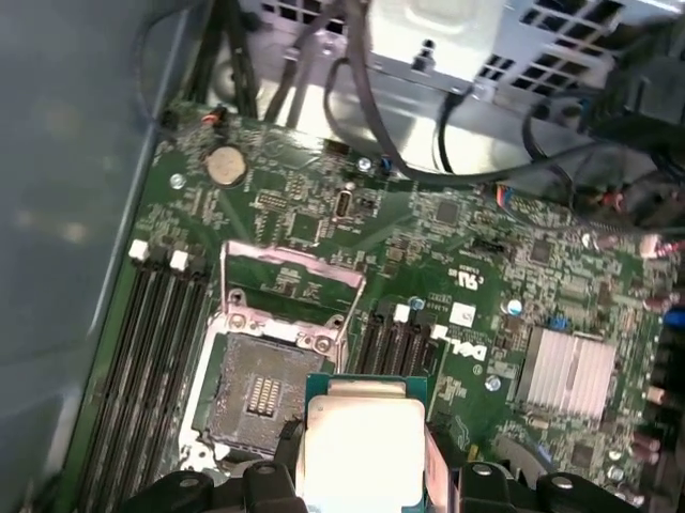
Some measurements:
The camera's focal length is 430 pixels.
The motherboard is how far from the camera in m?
0.233

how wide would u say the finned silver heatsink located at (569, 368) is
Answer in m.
0.047

